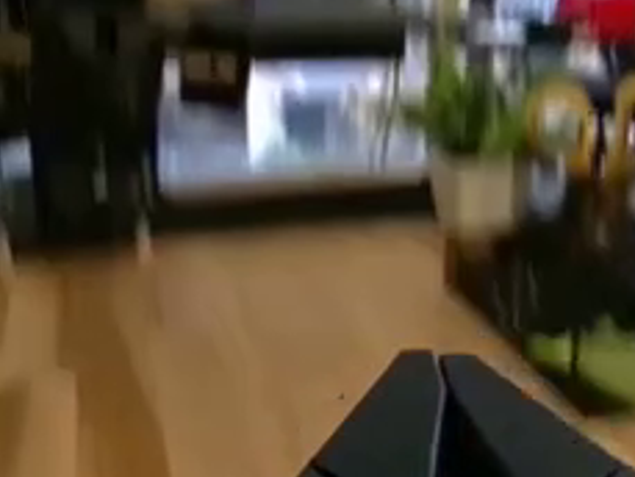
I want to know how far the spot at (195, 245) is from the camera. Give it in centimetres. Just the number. 73.7
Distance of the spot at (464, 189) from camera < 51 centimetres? no
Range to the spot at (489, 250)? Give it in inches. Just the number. 24.9
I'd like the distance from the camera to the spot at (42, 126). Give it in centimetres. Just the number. 71.0
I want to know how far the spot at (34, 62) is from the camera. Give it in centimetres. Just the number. 52.9
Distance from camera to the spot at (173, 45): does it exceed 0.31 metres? yes
